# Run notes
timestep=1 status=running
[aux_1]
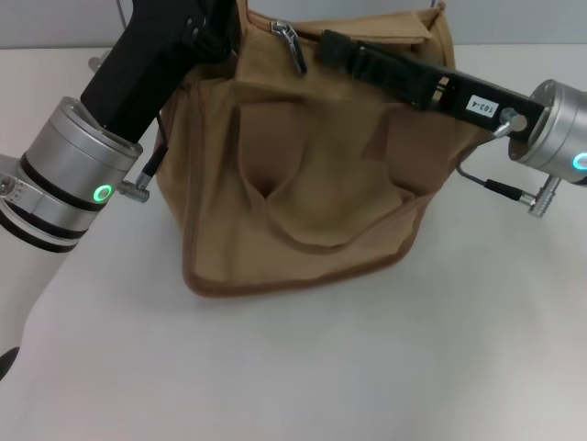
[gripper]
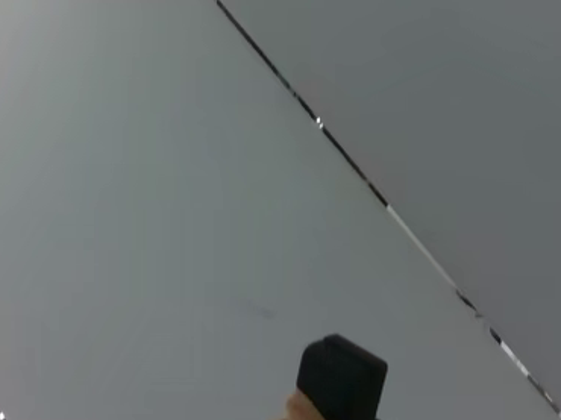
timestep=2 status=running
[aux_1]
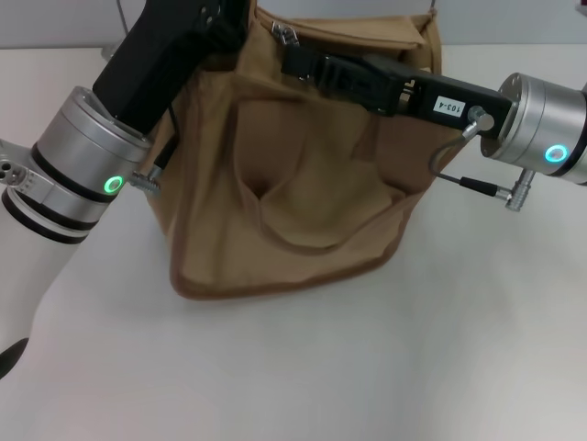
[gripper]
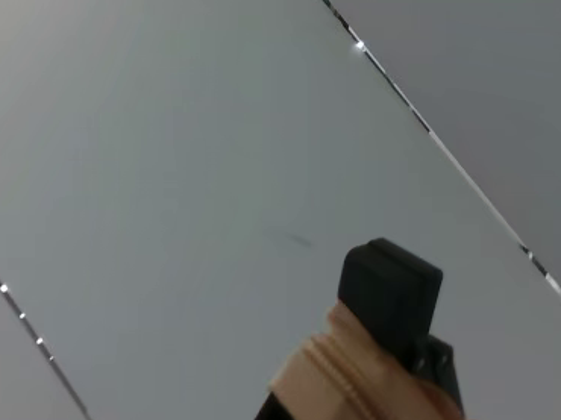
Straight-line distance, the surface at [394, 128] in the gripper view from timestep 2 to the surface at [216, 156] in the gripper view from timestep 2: 0.164 meters.
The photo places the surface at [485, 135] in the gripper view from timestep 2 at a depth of 0.789 meters.
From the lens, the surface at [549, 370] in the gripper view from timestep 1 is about 0.809 meters away.
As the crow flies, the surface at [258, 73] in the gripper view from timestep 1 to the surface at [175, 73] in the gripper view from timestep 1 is 0.081 meters.
